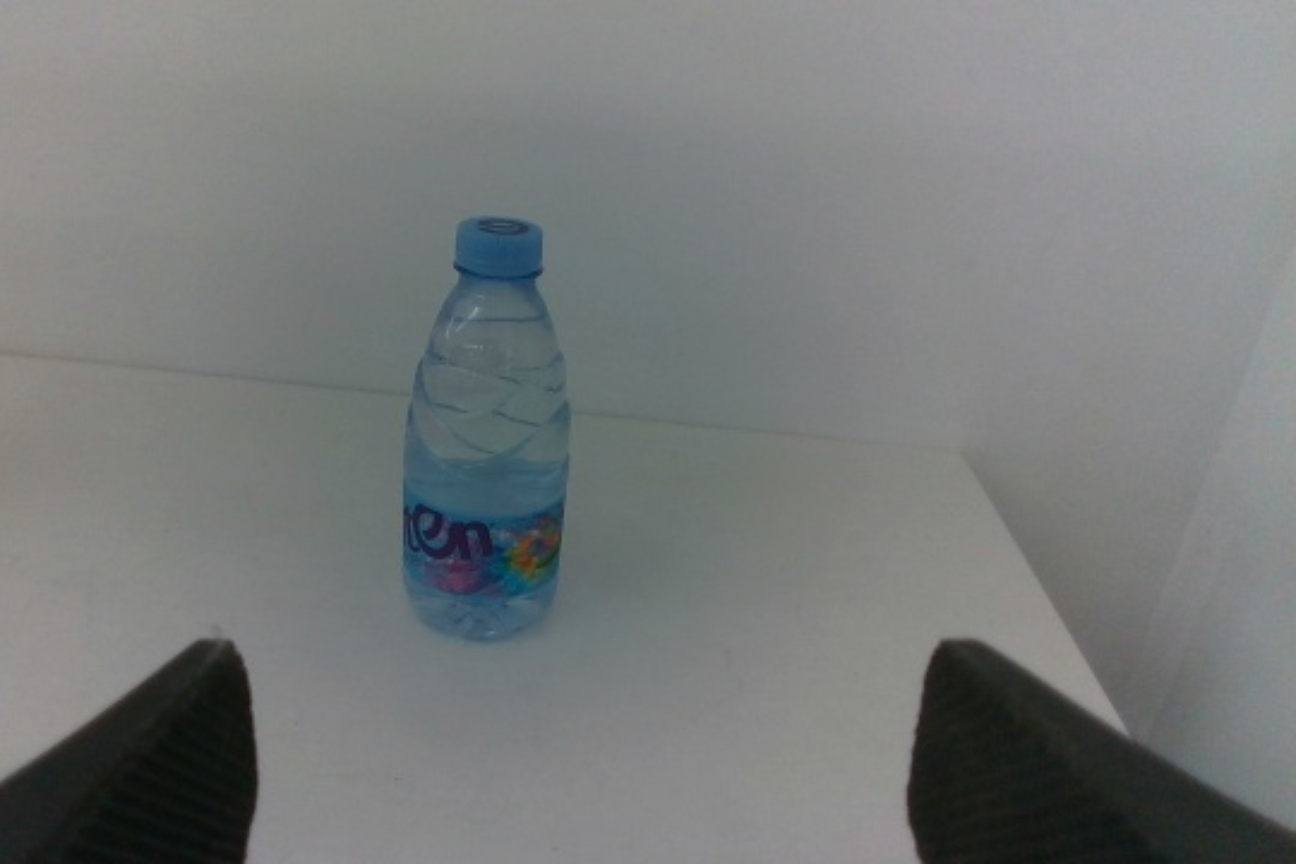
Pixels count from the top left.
> If both were moved onto an empty tray, which would take up more of its surface, the bottle seen at (488, 423) or the blue cap seen at (498, 243)?
A) the blue cap
B) the bottle
B)
> If you swept your eyes up from the bottom edge of the picture, which of the bottle seen at (488, 423) or the blue cap seen at (498, 243) would you come to first?
A) the blue cap
B) the bottle
B)
